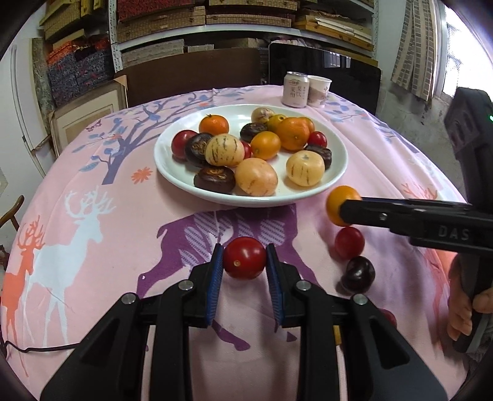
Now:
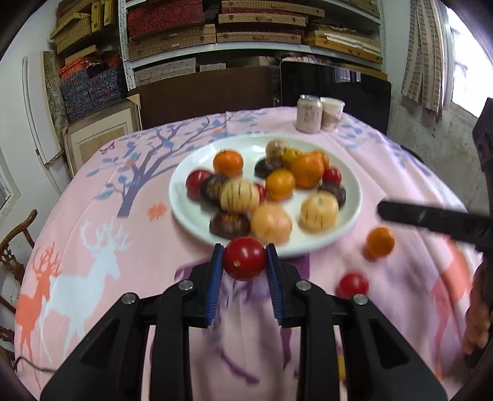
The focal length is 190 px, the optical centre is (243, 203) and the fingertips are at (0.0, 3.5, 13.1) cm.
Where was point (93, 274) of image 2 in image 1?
[76, 241]
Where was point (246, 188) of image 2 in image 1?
[230, 140]
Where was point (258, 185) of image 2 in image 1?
[243, 143]
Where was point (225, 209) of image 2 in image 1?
[209, 162]
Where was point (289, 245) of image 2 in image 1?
[275, 196]
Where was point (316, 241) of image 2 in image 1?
[303, 194]
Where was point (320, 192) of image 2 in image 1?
[306, 151]
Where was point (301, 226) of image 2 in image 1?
[287, 183]
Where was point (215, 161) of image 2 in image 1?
[200, 125]
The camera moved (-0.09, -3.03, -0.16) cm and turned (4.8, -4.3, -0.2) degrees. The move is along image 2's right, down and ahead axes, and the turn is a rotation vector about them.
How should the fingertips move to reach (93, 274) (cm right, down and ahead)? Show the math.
In image 1: (76, 241)
Lens distortion: too large to triangulate
Estimated depth ≈ 16.5 cm
Right of the camera ≈ -18.3 cm
Down from the camera ≈ 8.7 cm
Offset = (right, down, depth) − fingertips = (-18.3, 8.7, 16.5) − (0.0, 3.5, 13.1) = (-18.3, 5.2, 3.4) cm
Between the fingers? no
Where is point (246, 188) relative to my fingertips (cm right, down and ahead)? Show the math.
In image 1: (230, 140)
Lens distortion: small
Corrected for the turn = (230, 140) rotated by (-4.8, 4.3, 0.2) degrees = (245, 157)
Parallax in y = 157 − 188 = -31 px
Pixels from centre = 157 − 203 = -46 px
Depth = (focal length × move down − pixels from centre × move ahead) / parallax = (190 × (-3.03) − (-46) × (-0.16)) / (-31) = (-575.7 − 7.36) / (-31) = -583.06 / (-31) = 18.8 cm
Right of the camera = (x − centre x) × depth / focal length = (246 − 243) × 18.8 / 190 = 0.3 cm
Down from the camera = (y − centre y) × depth / focal length = (188 − 203) × 18.8 / 190 = -1.5 cm
Offset = (right, down, depth) − fingertips = (0.3, -1.5, 18.8) − (0.0, 3.5, 13.1) = (0.3, -5.0, 5.7) cm
Between the fingers? no
